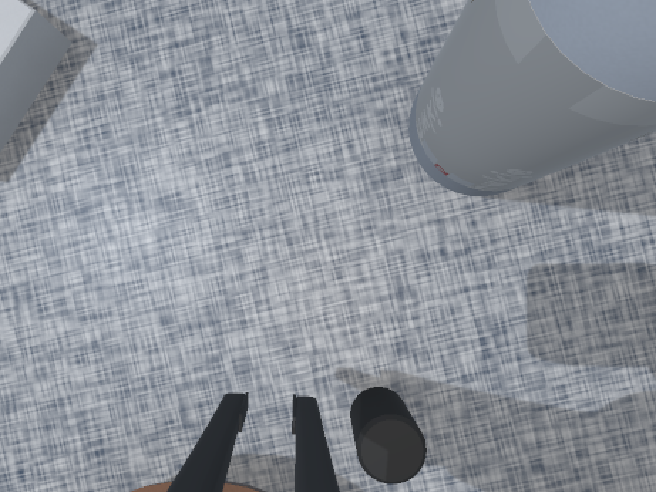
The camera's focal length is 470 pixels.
[INFO] range to the bottle at x=586, y=44: 8.5 cm
[INFO] extra camera distance pixel x=40, y=353 compared to the cylinder at x=386, y=437: 3.8 cm
[INFO] distance from camera to pixel x=605, y=154: 20.4 cm
[INFO] pixel x=148, y=128 z-depth: 20.2 cm
[INFO] pixel x=604, y=423 z-depth: 19.9 cm
